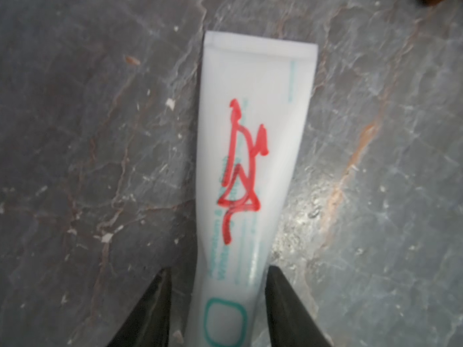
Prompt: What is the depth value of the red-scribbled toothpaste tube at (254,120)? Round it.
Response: The camera sees the red-scribbled toothpaste tube at (254,120) at a depth of 0.09 metres.

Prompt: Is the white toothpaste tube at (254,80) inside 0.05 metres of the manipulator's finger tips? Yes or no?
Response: no

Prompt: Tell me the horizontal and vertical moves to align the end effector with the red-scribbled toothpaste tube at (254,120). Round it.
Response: Relative to where the gripper currently aims, the red-scribbled toothpaste tube at (254,120) lies 0.01 metres right and 0.06 metres up.

